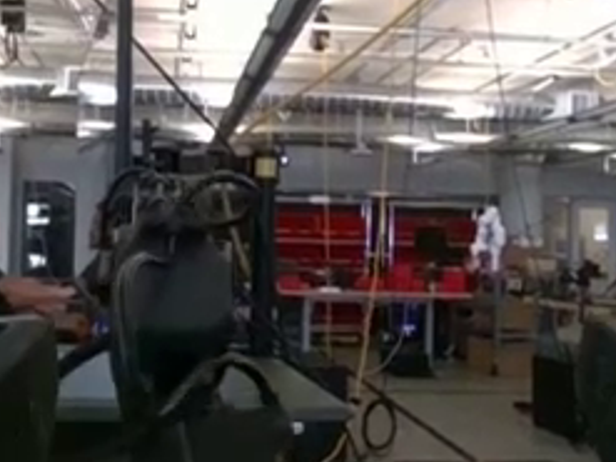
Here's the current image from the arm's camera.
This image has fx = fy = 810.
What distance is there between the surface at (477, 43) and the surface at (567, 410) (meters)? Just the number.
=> 2.29
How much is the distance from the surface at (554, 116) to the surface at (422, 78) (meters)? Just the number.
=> 0.88
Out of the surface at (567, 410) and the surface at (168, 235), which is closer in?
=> surface at (168, 235)
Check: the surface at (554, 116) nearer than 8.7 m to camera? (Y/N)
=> Y
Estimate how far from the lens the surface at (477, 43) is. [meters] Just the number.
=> 5.14
